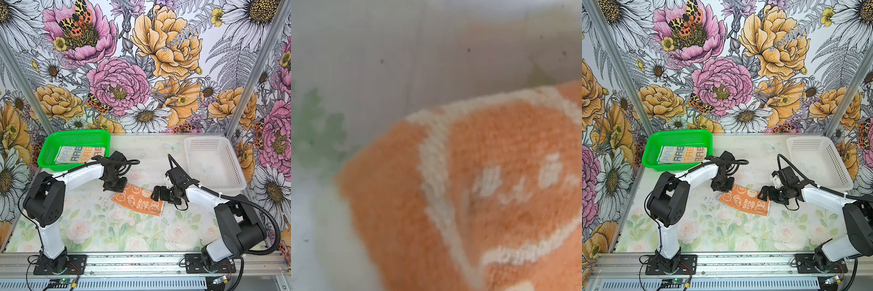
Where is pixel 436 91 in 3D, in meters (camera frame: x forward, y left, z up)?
(0.110, 0.000, 0.016)

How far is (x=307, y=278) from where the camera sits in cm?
13.1

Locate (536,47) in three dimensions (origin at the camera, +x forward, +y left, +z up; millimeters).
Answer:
(108, -31, 28)

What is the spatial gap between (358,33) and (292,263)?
7.6 cm

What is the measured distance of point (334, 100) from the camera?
10.7 cm

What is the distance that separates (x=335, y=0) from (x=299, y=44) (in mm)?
15

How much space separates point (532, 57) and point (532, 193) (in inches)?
1.90

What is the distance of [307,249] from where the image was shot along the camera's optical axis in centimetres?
12.7

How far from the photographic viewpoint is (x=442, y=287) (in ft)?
0.208

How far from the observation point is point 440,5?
0.100 meters

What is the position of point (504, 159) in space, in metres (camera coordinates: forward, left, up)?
(0.072, -0.014, -0.002)

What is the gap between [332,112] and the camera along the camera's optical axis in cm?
10.9

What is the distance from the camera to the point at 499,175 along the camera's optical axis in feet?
0.238

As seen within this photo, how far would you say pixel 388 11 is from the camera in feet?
0.325

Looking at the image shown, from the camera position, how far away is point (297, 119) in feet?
0.356
